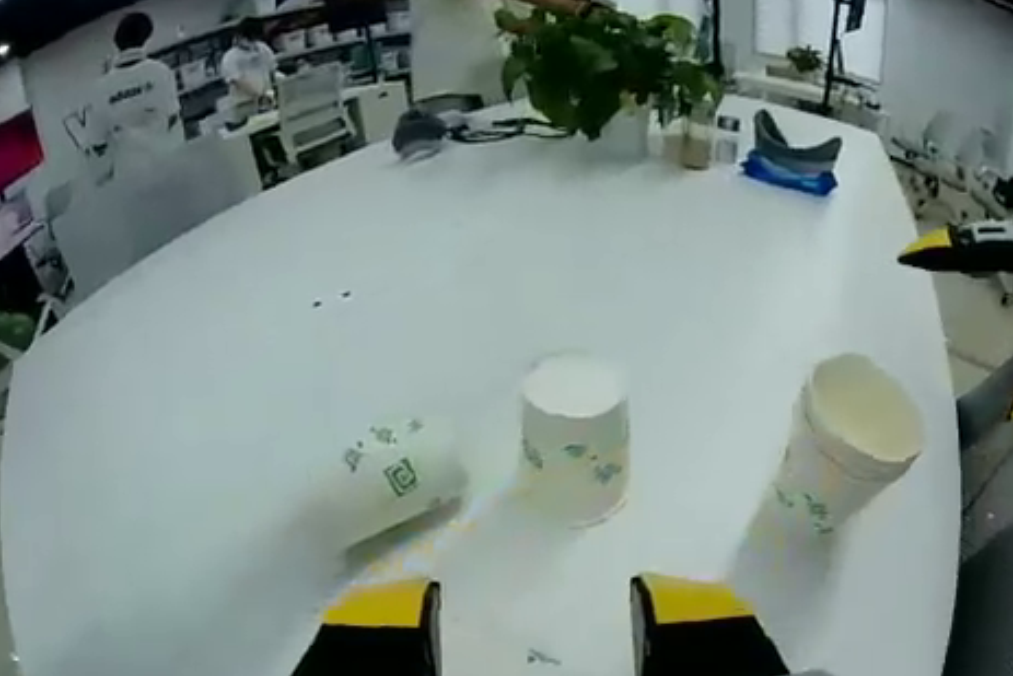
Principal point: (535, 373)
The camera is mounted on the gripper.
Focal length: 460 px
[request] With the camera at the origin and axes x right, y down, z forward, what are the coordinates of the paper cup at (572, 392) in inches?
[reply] (0.8, 0.5, 8.8)
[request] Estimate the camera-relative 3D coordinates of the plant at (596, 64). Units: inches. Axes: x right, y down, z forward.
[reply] (3.8, -18.0, 23.4)
